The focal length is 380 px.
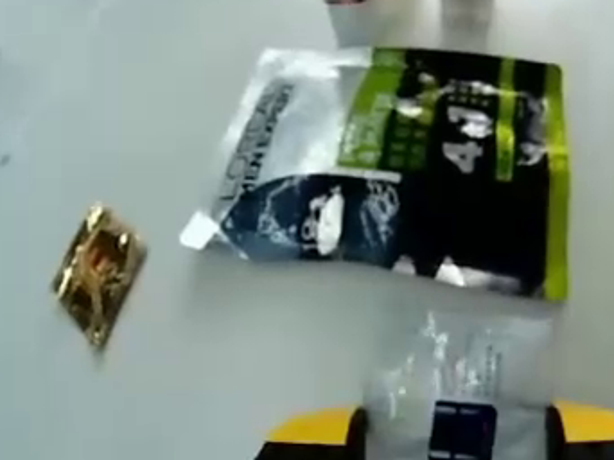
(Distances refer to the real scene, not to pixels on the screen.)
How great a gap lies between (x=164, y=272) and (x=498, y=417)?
5.98 inches

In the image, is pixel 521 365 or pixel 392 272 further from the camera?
pixel 392 272

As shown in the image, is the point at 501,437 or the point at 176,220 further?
the point at 176,220

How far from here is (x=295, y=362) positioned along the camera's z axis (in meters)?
0.137

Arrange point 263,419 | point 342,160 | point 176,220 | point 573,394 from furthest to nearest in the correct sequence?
point 176,220 → point 342,160 → point 263,419 → point 573,394

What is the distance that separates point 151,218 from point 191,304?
0.054 m

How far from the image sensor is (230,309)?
0.500 feet

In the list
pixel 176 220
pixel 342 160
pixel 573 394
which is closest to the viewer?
pixel 573 394

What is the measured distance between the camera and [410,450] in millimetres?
110

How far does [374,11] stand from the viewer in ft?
0.545

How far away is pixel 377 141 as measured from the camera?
0.153m

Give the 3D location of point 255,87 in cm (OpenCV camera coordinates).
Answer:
(-3.2, -7.5, 19.5)

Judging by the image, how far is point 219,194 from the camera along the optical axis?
0.173 meters

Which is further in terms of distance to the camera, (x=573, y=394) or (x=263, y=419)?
(x=263, y=419)

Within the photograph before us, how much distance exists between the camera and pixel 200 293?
6.31 inches

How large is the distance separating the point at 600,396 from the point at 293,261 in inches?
4.99

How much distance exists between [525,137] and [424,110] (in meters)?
0.045

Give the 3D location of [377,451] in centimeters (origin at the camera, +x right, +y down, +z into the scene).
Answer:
(1.9, 7.6, 11.4)

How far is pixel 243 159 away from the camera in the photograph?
0.574 ft

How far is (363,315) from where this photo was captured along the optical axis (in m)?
0.134

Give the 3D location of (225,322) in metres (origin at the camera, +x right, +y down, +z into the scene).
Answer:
(-0.035, 0.036, 0.151)

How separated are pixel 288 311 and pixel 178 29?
0.765 ft
